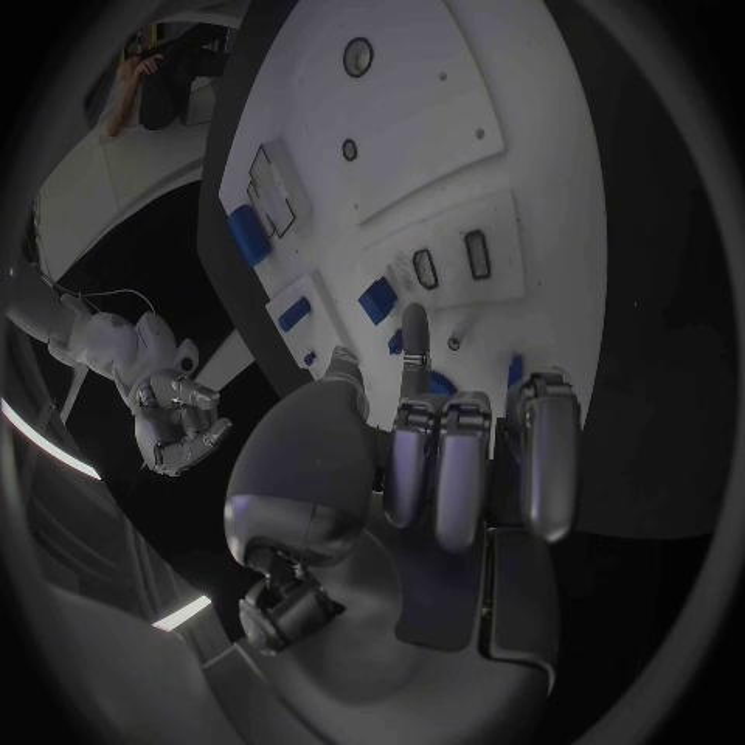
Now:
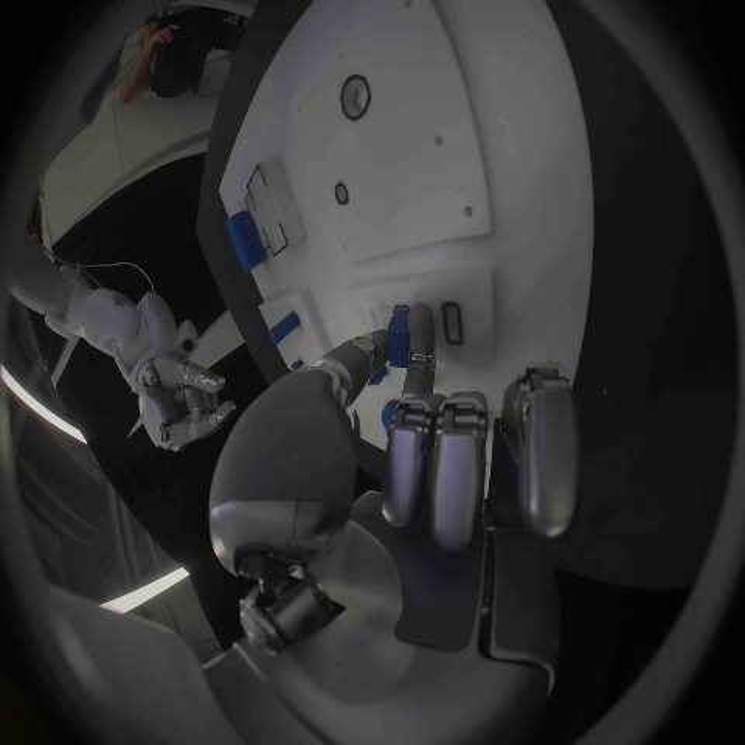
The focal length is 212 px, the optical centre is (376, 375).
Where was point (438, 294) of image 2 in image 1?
[459, 226]
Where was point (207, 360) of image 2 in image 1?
[217, 384]
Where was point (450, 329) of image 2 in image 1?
[476, 263]
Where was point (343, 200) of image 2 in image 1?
[352, 156]
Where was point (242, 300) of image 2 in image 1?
[247, 303]
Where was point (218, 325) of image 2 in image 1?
[226, 347]
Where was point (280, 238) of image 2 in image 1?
[286, 215]
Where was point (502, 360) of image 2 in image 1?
[532, 289]
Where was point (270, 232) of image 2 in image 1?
[275, 214]
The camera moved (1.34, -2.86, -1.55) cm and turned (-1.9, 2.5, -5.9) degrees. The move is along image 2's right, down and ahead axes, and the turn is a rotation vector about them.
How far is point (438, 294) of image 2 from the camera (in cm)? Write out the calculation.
In image 1: (459, 226)
Lens distortion: too large to triangulate
Depth by eye: about 12.3 cm
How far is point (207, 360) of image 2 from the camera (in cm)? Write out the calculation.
In image 1: (217, 384)
Lens distortion: too large to triangulate
Depth by eye: about 124.8 cm
